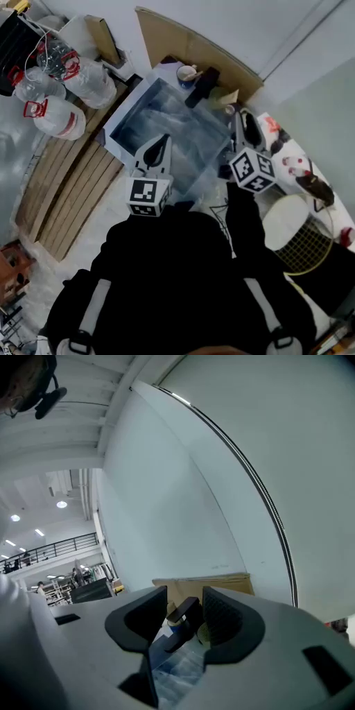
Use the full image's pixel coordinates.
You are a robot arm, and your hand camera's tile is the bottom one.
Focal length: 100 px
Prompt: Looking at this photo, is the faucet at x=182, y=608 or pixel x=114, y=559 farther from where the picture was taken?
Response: pixel x=114, y=559

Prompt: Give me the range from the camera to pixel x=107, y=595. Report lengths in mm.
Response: 1012 millimetres

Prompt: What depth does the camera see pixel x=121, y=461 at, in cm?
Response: 72.4 centimetres

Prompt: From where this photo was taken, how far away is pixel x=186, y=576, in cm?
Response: 41.4 centimetres

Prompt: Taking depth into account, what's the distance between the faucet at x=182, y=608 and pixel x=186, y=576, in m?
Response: 0.172 metres

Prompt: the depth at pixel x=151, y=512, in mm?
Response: 520 millimetres

